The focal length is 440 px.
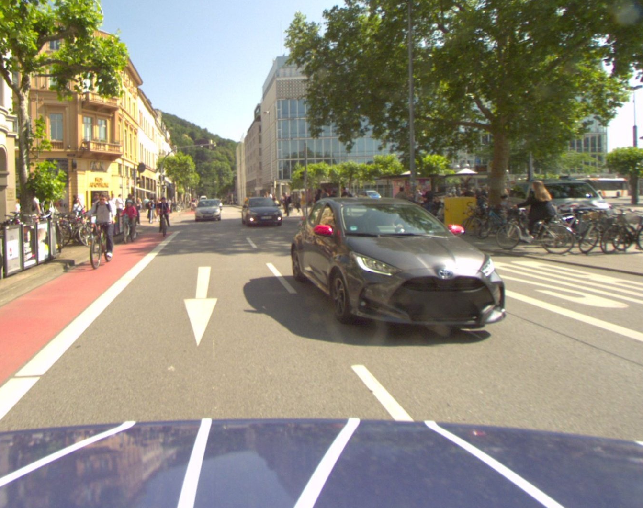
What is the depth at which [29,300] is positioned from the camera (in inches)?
256

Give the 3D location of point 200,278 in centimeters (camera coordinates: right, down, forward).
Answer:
(-249, 53, 865)

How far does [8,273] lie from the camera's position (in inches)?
280

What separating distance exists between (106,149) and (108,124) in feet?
10.6

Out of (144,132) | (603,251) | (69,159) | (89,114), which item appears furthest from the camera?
(144,132)

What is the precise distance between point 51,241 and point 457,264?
380 inches

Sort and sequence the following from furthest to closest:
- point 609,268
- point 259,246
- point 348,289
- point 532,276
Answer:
point 259,246, point 609,268, point 532,276, point 348,289

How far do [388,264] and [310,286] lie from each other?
1.29 m

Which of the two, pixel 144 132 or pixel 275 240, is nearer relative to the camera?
pixel 275 240

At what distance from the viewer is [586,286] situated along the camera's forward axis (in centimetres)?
945

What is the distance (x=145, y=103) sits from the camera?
53.4 metres

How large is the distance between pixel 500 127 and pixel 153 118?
5089 cm

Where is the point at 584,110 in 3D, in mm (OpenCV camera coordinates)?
(13457, -7895, 27199)

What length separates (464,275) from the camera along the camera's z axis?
33.1 ft

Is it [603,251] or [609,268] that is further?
[603,251]

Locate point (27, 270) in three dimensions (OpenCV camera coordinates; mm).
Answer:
(-6078, 426, 7926)

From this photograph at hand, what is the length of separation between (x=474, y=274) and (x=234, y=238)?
352 inches

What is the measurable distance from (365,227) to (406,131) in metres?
19.6

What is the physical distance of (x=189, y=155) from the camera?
50.8 meters

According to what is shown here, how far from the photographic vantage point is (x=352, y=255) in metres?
5.91

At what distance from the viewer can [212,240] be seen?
51.2 feet

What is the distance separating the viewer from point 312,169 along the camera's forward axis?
5619cm
